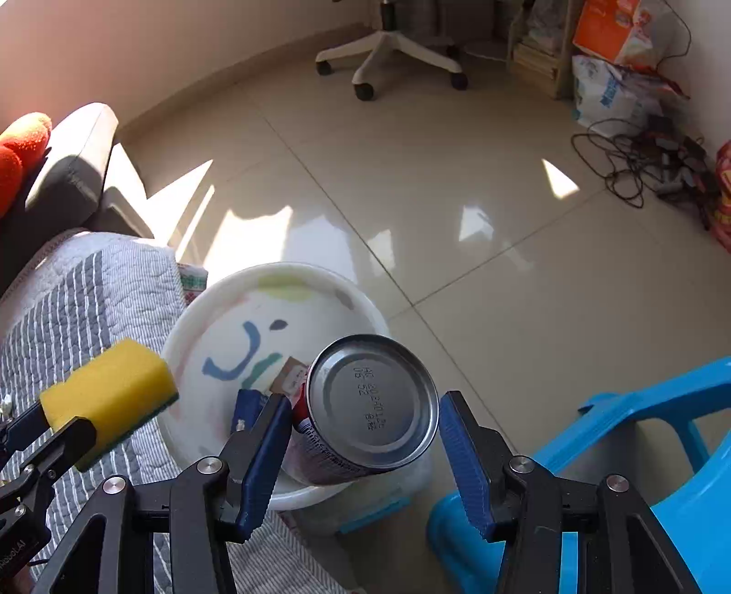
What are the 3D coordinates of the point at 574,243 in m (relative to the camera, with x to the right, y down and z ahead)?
(0.447, -0.138, 0.587)

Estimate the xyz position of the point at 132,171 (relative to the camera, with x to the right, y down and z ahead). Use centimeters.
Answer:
(-64.8, -38.0, 67.8)

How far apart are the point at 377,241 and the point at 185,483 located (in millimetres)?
594

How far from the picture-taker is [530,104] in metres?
0.855

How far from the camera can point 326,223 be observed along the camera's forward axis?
2.166 feet

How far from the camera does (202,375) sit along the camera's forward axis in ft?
0.836

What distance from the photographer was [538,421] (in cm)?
43.9

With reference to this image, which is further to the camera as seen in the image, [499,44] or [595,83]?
[499,44]

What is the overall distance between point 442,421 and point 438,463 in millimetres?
387

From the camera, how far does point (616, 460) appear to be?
393 mm

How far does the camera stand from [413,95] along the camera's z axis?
90.7 cm

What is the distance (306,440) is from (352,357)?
0.109 feet

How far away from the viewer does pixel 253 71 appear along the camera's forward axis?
115.4cm

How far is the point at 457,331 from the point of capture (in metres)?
0.524

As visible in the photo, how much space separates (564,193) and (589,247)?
16.8 centimetres

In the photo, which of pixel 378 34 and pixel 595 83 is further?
pixel 378 34
